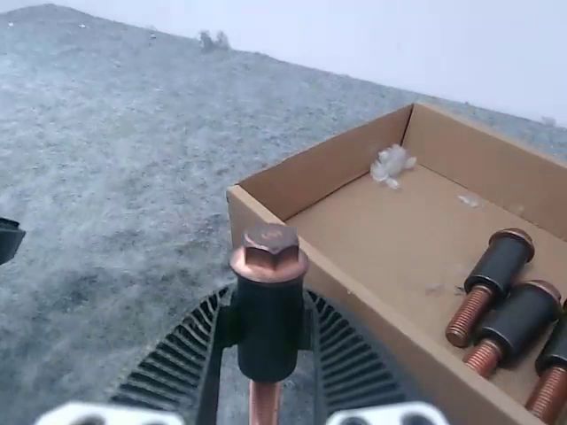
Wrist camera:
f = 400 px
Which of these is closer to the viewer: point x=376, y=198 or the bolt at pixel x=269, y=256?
That's the bolt at pixel x=269, y=256.
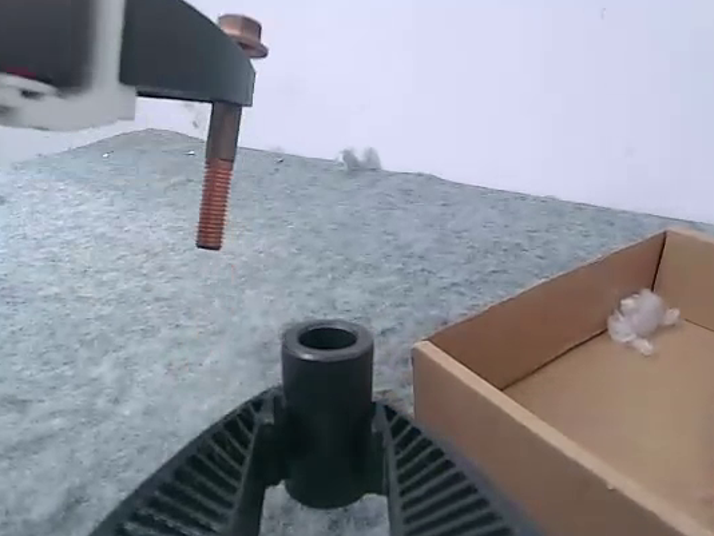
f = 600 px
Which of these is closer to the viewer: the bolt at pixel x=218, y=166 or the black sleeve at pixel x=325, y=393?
That's the black sleeve.
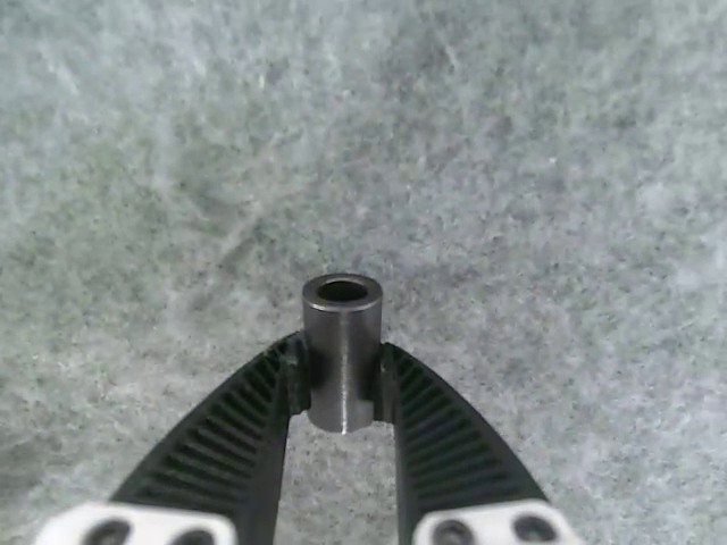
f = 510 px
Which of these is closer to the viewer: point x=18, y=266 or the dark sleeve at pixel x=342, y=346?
That's the dark sleeve at pixel x=342, y=346.
